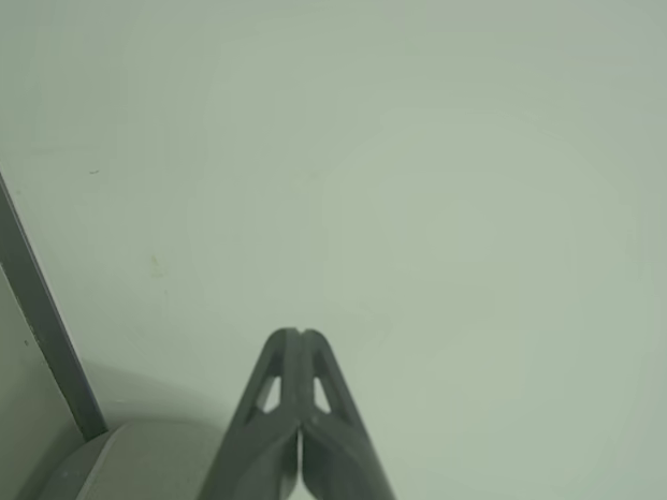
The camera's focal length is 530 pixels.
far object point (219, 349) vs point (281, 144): Point (219, 349)
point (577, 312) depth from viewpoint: 0.602 m
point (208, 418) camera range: 0.739 m
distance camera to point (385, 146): 0.590 m
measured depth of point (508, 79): 0.544 m
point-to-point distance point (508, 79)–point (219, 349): 0.461 m
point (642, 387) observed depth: 0.628 m
